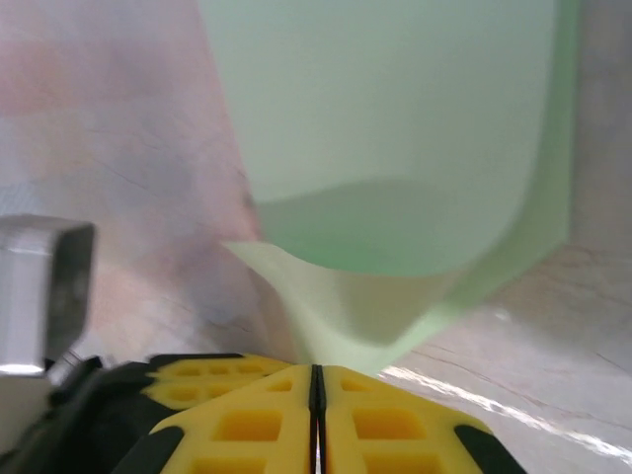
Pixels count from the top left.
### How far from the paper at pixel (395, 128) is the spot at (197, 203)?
99 millimeters.

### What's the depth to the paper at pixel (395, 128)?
95 millimeters.

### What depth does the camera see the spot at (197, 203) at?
165 millimeters.

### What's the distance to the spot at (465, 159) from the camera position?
87 millimeters.

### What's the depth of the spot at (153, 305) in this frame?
241 millimeters.

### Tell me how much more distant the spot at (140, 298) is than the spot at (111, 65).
85 millimeters.

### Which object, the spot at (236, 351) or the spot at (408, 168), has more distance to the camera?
The spot at (236, 351).

